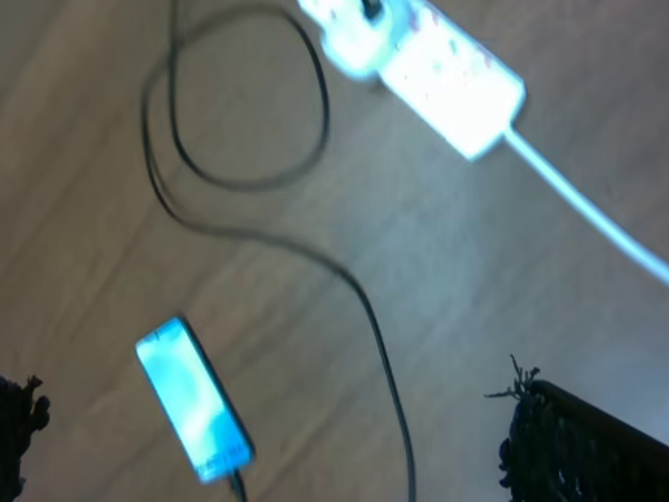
Query: From where this photo was taken, how far away is the phone?
Result: 52.4 centimetres
Query: How long is it, the phone?
Result: 16.3 centimetres
